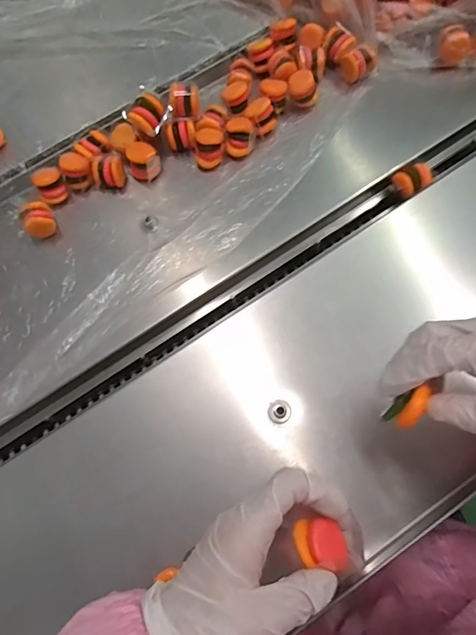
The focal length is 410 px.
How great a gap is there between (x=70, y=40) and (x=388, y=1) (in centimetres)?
36.8

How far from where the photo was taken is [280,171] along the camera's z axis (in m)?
0.439

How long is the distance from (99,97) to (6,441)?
37.7 cm

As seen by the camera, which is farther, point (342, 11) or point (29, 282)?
point (342, 11)

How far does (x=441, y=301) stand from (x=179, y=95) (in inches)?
79.37

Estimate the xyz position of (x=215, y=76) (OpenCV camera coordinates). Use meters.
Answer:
(-0.027, -0.284, 0.491)

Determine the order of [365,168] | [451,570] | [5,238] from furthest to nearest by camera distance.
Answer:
[365,168] > [5,238] > [451,570]

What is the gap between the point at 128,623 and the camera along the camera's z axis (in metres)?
0.206

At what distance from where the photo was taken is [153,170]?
0.435 metres

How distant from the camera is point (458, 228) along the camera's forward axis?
1752mm

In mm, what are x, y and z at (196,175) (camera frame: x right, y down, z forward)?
(-45, -154, 449)

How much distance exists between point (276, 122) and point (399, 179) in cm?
14.6

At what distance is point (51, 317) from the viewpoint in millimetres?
401

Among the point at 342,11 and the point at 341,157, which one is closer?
the point at 342,11

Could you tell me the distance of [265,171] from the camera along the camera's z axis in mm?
439

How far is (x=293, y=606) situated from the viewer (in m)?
0.206

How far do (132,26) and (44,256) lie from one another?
0.966ft

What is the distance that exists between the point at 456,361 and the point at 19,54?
0.557 metres

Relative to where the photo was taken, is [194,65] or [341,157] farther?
[341,157]

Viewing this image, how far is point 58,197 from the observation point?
1.449ft

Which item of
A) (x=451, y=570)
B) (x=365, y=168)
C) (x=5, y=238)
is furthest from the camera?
(x=365, y=168)

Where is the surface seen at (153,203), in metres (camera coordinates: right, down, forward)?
(-0.090, -0.121, 0.440)

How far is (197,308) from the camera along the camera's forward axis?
423mm
